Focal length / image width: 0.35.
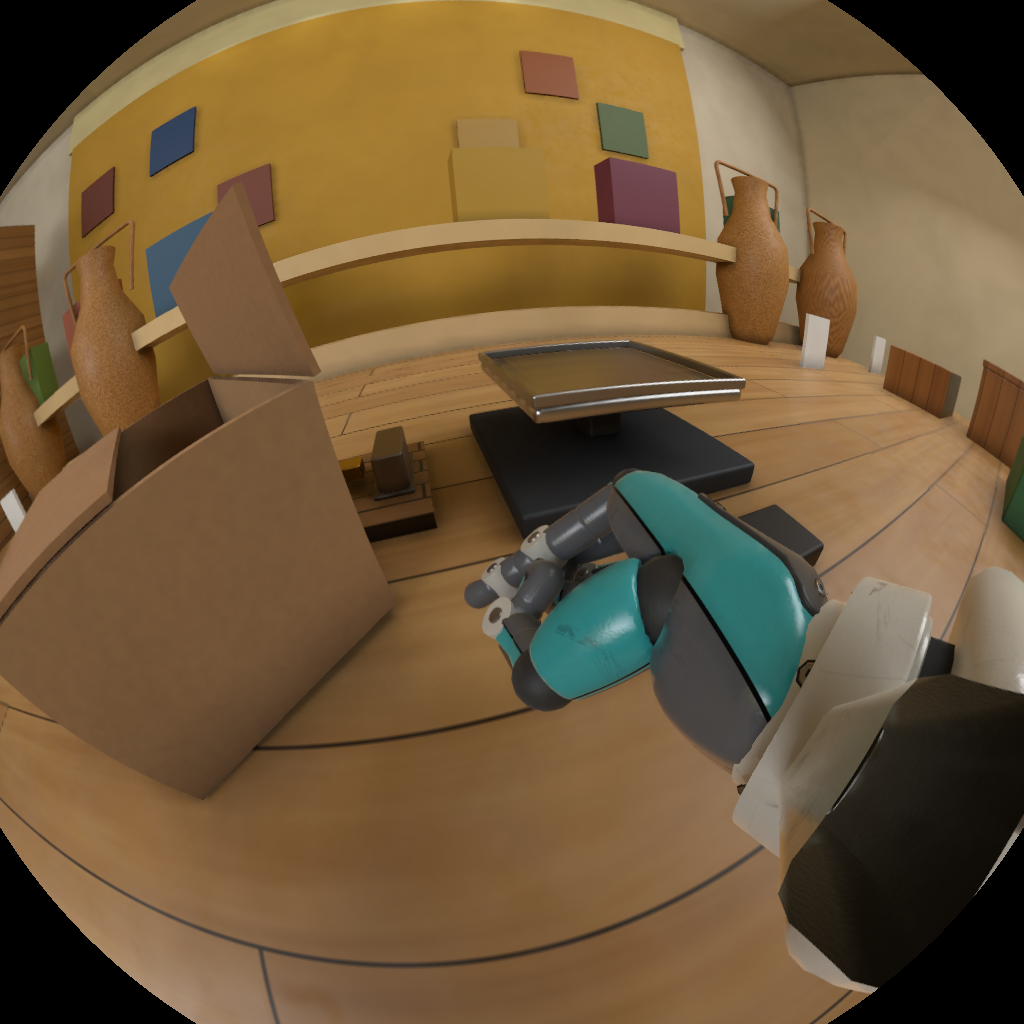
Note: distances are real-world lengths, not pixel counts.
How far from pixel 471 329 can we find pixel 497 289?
0.538 m

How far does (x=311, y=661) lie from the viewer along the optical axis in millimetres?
126

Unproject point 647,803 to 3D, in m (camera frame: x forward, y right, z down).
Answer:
(0.088, 0.045, 0.097)

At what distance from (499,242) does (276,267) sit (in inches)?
20.18

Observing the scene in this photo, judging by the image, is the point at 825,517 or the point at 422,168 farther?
the point at 422,168

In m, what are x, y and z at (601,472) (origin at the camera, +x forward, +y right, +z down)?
(0.231, 0.058, -0.026)

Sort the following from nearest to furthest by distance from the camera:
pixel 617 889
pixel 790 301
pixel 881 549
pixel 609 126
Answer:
pixel 617 889, pixel 881 549, pixel 609 126, pixel 790 301

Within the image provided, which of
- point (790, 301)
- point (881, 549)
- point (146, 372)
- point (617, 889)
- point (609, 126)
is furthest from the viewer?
point (790, 301)

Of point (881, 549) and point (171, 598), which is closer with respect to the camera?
point (171, 598)

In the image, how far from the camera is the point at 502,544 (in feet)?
0.681

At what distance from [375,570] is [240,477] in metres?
0.075

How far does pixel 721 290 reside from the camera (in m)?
0.890

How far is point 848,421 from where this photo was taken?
0.353 metres

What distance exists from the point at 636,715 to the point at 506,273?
1.403 m

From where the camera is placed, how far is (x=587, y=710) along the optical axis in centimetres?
12.2

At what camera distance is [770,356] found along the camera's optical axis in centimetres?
72.6

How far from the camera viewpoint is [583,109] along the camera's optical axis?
30.16 inches

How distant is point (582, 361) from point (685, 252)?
885 millimetres

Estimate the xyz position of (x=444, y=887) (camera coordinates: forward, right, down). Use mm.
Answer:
(68, -21, 118)

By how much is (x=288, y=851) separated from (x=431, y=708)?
8.6cm

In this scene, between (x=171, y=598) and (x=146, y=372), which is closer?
(x=171, y=598)

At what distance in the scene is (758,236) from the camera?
2.214ft

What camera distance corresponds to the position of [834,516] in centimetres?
19.5
